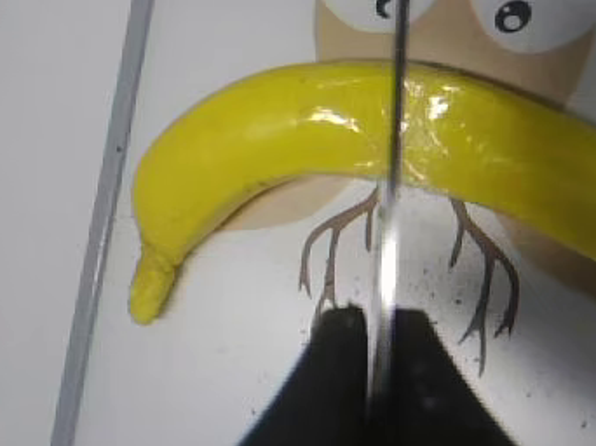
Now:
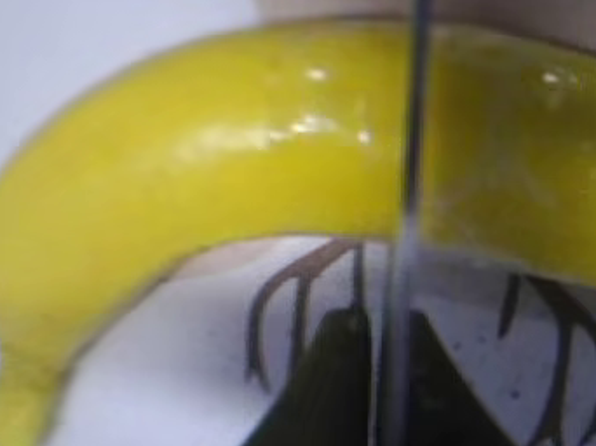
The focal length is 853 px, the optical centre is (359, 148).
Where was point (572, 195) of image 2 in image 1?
[477, 167]
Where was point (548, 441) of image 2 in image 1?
[476, 332]
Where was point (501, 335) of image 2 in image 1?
[451, 266]
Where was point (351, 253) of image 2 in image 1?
[365, 214]
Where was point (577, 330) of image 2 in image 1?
[497, 263]
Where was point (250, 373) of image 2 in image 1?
[301, 286]
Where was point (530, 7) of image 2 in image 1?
[476, 72]
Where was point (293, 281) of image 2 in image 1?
[329, 230]
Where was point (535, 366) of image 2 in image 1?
[471, 285]
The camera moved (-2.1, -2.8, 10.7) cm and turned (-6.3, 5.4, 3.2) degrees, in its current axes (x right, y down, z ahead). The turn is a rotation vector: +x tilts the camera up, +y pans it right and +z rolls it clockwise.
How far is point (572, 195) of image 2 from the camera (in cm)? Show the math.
Same point in image 1: (477, 167)
Lens distortion: small
Without the rotation = (477, 167) rotated by (6.3, -5.4, -3.2) degrees = (394, 69)
Shift in x = 394 − 572 = -178 px
Pixels from centre = 394 − 359 = 35 px
Depth = (focal length × move right − pixels from centre × move ahead) / shift = (853 × (-2.1) − 35 × 10.7) / (-178) = (-1791.3 − 374.5) / (-178) = -2165.8 / (-178) = 12.2 cm
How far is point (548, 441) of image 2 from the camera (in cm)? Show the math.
Same point in image 1: (476, 332)
Lens distortion: small
Without the rotation = (476, 332) rotated by (6.3, -5.4, -3.2) degrees = (401, 230)
Shift in y = 230 − 441 = -211 px
Pixels from centre = 230 − 148 = 82 px
Depth = (focal length × move down − pixels from centre × move ahead) / shift = (853 × (-2.8) − 82 × 10.7) / (-211) = (-2388.4 − 877.4) / (-211) = -3265.8 / (-211) = 15.5 cm
